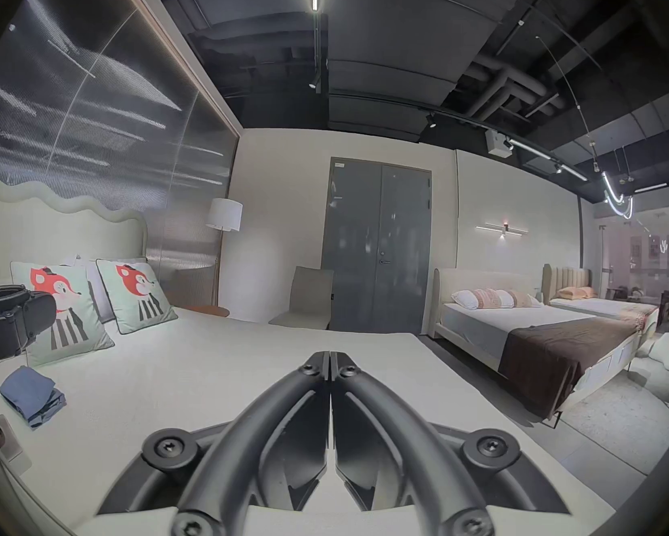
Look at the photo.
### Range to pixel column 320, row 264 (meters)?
Approximately 2.921 meters.

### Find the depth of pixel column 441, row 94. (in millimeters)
Its depth is about 1813 millimeters.

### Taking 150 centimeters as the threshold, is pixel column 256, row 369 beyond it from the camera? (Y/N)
N.

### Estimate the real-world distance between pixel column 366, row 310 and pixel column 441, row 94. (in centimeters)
That's roughly 275.7 centimeters.

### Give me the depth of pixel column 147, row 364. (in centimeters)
I'd say 59.3 centimeters.

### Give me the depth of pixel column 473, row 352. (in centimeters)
187.4 centimeters from the camera.

